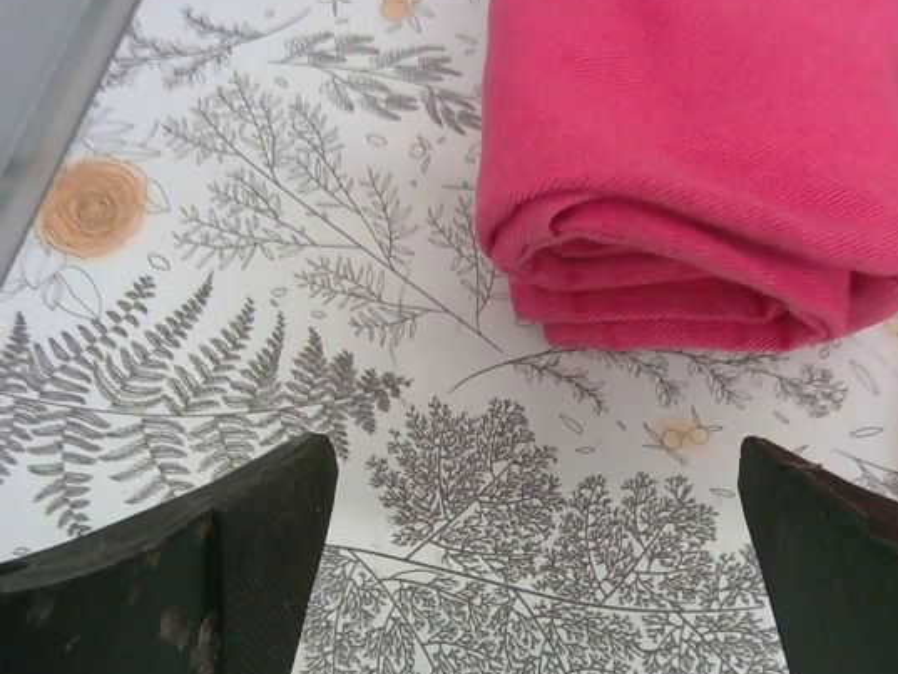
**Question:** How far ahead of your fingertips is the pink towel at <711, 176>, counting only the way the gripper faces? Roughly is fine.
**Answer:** 0.05 metres

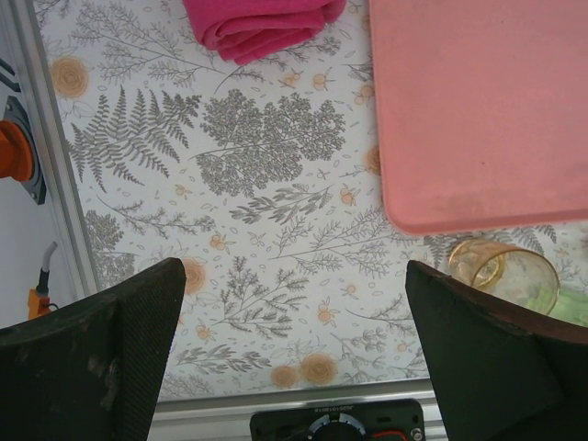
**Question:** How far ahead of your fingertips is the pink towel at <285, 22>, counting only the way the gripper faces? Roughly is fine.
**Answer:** 0.22 metres

